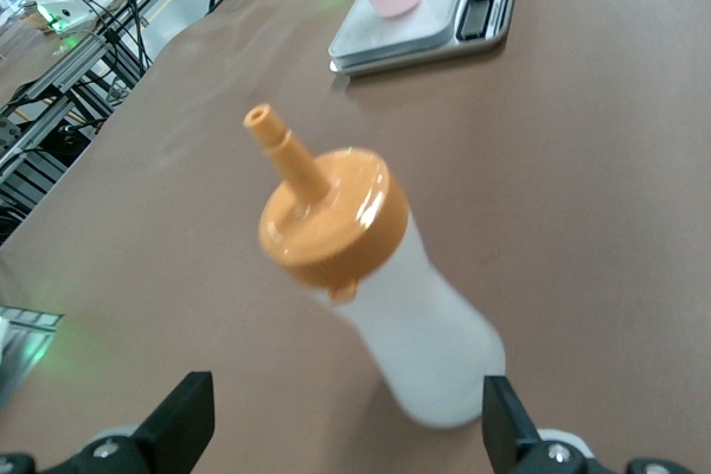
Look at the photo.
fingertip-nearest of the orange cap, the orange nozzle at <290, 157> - the orange cap
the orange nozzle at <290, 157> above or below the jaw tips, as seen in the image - above
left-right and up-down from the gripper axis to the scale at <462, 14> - right 9.9 cm; up 23.5 cm
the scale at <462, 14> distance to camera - 48.1 cm
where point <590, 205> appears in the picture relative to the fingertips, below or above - above
